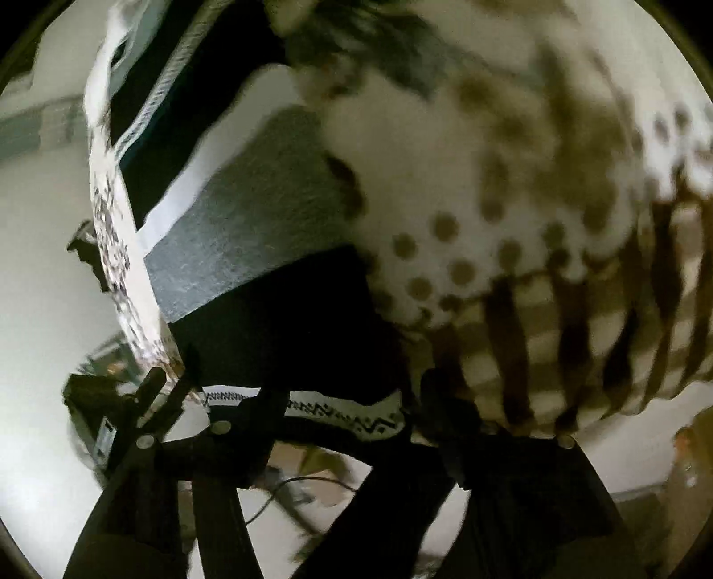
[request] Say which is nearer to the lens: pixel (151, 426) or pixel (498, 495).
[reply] Pixel (498, 495)
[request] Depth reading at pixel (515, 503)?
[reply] 2.0 inches
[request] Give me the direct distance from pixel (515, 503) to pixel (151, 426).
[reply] 9.9 inches
